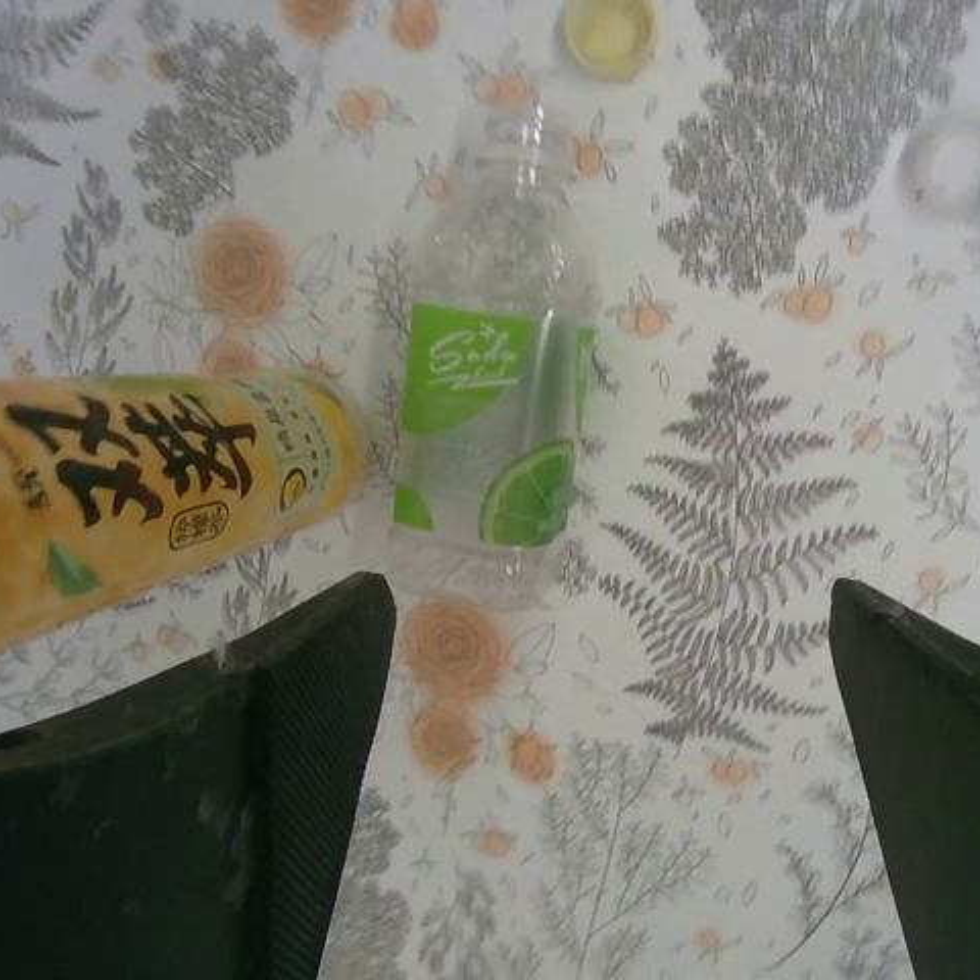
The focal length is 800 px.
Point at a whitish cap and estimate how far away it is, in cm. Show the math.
Pixel: (962, 154)
Edges: (957, 221), (971, 104)
Size in the image = sqrt((971 - 957)^2 + (221 - 104)^2) = 118 px
True size: about 3.8 cm
Distance from the camera = focal length * true size / size in the image = 800 * 3.8 / 118 = 25.8 cm
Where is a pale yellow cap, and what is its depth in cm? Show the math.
Pixel: (609, 31)
Edges: (566, 40), (652, 40)
Size in the image = 652 - 566 = 86 px
True size: about 3.0 cm
Distance from the camera = focal length * true size / size in the image = 800 * 3.0 / 86 = 27.9 cm
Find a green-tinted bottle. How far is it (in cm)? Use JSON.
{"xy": [491, 399], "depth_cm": 24.8}
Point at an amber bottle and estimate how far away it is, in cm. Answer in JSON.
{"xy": [139, 501], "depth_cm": 19.1}
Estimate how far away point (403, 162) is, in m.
0.298
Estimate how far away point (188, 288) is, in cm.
32.1
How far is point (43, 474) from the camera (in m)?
0.167
